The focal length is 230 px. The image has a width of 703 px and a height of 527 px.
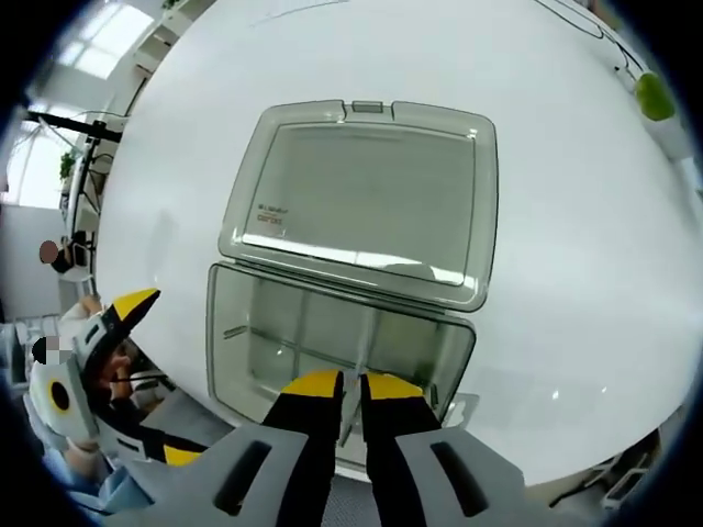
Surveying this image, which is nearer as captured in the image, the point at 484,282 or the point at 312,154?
the point at 484,282

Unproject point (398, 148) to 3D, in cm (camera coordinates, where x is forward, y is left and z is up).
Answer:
(12.4, -2.7, 7.2)

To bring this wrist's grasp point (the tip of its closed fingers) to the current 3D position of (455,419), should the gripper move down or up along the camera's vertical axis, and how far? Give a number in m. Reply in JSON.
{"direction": "down", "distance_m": 0.021}

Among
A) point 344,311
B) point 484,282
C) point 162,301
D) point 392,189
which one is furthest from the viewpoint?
point 162,301

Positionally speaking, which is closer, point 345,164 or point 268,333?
point 345,164

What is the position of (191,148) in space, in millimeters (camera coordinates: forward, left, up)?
(202, 193, 144)

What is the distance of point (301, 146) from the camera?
5.41 inches

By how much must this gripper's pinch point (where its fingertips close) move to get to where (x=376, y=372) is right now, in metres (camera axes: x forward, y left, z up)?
(0.026, -0.013, -0.012)

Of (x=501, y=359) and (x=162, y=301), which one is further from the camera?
(x=162, y=301)

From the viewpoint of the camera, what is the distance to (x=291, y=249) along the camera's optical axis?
0.134 metres

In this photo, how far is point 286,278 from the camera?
122 millimetres

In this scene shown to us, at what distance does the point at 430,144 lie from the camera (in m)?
0.119

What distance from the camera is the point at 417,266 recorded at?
11.9 centimetres

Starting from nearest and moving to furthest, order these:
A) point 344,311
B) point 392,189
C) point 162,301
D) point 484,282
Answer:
1. point 484,282
2. point 392,189
3. point 344,311
4. point 162,301

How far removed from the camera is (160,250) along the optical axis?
0.216m

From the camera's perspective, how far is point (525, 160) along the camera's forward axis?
0.123 m

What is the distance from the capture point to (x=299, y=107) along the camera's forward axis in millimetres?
132

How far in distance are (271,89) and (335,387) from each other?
0.845 ft

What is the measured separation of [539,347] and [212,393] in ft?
0.824

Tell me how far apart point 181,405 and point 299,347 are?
0.725 feet

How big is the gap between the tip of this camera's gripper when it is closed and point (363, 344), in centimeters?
3.0

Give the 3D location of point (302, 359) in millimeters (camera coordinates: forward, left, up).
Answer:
(166, 38, -70)

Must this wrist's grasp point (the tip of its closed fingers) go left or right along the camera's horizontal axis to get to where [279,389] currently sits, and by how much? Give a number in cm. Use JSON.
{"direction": "left", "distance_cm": 6.6}

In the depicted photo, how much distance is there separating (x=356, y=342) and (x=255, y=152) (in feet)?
0.502

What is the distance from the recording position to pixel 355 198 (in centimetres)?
13.0

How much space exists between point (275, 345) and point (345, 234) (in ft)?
0.354

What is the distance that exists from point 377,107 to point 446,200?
0.241 feet
